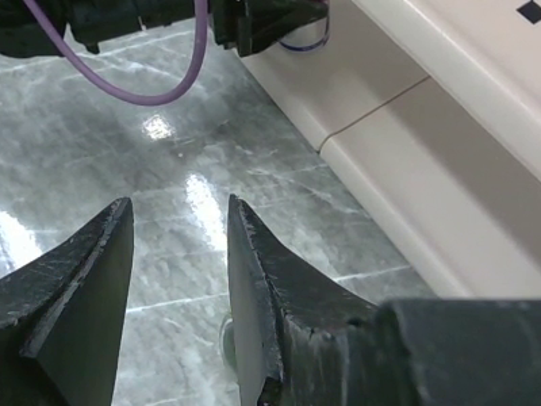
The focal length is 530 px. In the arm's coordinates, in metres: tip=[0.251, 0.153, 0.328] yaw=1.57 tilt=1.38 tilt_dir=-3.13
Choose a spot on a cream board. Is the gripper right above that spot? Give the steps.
Cream board: pixel (503, 0)
Spot straight below the gripper: (229, 361)
Gap right in the picture ≈ 0.164 m
Gap up in the picture ≈ 0.155 m
Picture right, in the arm's axes = (cos(yaw), sin(yaw)) = (cos(1.57), sin(1.57)) = (0.001, 1.000)
Picture up, in the arm's axes = (-sin(yaw), cos(yaw)) = (-1.000, 0.001)
Move = gap right × picture right + gap up × picture up = 0.164 × (0.001, 1.000) + 0.155 × (-1.000, 0.001) = (-0.155, 0.164) m
Goal = tip + move = (0.251, 0.153) + (-0.155, 0.164) = (0.096, 0.317) m
Distance to move = √((-0.155)² + 0.164²) = 0.226 m
Lined up (within 0.02 m)? 0.226 ≥ 0.02, so no
